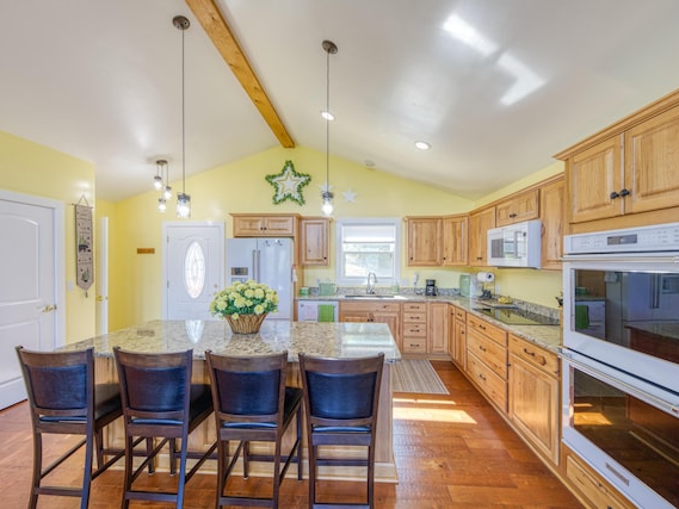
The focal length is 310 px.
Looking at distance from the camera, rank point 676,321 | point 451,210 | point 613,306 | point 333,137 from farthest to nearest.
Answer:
point 451,210, point 333,137, point 613,306, point 676,321

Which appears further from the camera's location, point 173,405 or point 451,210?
point 451,210

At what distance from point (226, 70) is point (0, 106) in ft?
6.08

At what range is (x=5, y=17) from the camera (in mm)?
1894

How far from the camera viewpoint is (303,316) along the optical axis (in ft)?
14.8

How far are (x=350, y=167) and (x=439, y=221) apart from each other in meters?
1.64

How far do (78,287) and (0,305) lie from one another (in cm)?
76

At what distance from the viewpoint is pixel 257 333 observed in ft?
7.66

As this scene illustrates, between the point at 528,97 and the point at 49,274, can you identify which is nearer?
the point at 528,97

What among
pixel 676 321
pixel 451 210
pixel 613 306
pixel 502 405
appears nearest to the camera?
pixel 676 321

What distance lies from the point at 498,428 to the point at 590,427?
109cm

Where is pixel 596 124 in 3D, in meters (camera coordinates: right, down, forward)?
(1.75, -0.89, 2.22)

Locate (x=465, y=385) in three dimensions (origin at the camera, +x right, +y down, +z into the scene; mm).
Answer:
(1405, 1467, 3565)

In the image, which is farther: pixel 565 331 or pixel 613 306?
pixel 565 331

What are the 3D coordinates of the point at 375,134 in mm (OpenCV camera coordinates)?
(396, -1357, 3557)

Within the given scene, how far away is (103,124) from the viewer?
3.10 metres

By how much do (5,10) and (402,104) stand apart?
2735 millimetres

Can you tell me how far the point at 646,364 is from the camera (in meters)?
1.39

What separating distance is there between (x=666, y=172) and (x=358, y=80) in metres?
2.04

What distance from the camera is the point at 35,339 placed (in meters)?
3.07

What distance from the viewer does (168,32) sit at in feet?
7.68

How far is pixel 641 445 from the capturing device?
147cm

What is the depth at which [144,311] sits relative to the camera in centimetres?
506
